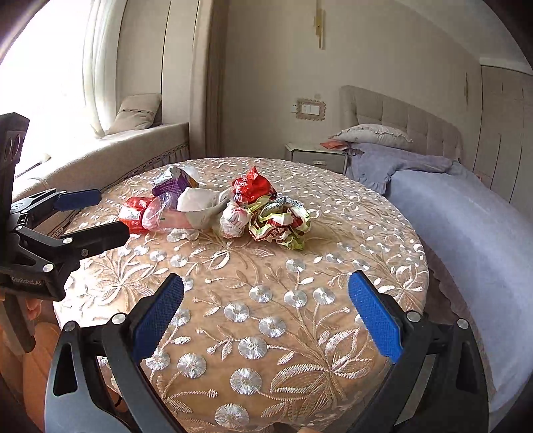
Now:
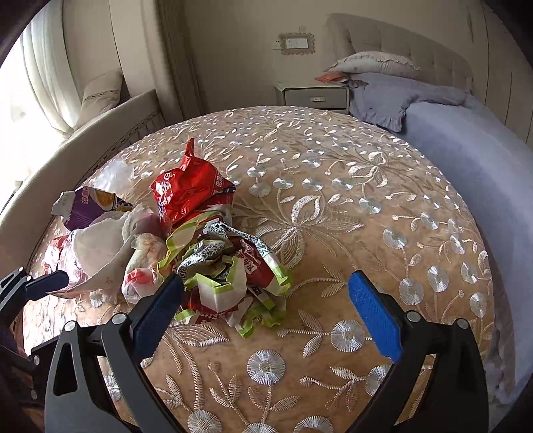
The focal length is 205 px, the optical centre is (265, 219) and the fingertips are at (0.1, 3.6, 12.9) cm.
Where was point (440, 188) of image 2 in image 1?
[393, 216]
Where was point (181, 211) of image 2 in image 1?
[251, 198]
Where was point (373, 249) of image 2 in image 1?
[346, 232]
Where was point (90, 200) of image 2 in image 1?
[186, 179]
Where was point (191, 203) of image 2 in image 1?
[257, 195]
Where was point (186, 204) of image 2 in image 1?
[255, 194]
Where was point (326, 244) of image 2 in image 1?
[322, 227]
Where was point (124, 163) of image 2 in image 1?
[194, 169]
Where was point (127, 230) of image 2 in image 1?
[220, 198]
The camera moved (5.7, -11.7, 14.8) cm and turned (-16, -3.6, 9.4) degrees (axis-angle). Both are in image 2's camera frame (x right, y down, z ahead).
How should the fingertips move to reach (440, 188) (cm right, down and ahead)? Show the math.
In image 1: (393, 216)
Lens distortion: large, but it has little effect on this depth
Without the rotation = (393, 216) rotated by (16, 3.6, -9.4) degrees = (413, 131)
Disparity in y = 131 - 188 = -57 px
Pixels from centre = 131 - 219 = -88 px
Depth = (focal length * move down - pixels from centre * move ahead) / disparity = (205 * (-11.7) - (-88) * 14.8) / (-57) = (-2398.5 - (-1302.4)) / (-57) = -1096.1 / (-57) = 19.2 cm
Right of the camera: about 22.8 cm
Down from the camera: about -4.1 cm
From the fingertips = (right, down, depth) - fingertips = (22.8, -4.1, 19.2) - (0.1, 3.6, 12.9) = (22.7, -7.7, 6.3) cm
Between the fingers? no
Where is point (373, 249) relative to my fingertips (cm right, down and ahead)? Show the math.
In image 1: (346, 232)
Lens distortion: large, but it has little effect on this depth
Without the rotation = (346, 232) rotated by (16, 3.6, -9.4) degrees = (360, 158)
Disparity in y = 158 - 249 = -91 px
Pixels from centre = 158 - 219 = -61 px
Depth = (focal length * move down - pixels from centre * move ahead) / disparity = (205 * (-11.7) - (-61) * 14.8) / (-91) = (-2398.5 - (-902.8)) / (-91) = -1495.7 / (-91) = 16.4 cm
Right of the camera: about 9.6 cm
Down from the camera: about 2.8 cm
From the fingertips = (right, down, depth) - fingertips = (9.6, 2.8, 16.4) - (0.1, 3.6, 12.9) = (9.5, -0.8, 3.5) cm
Between the fingers? no
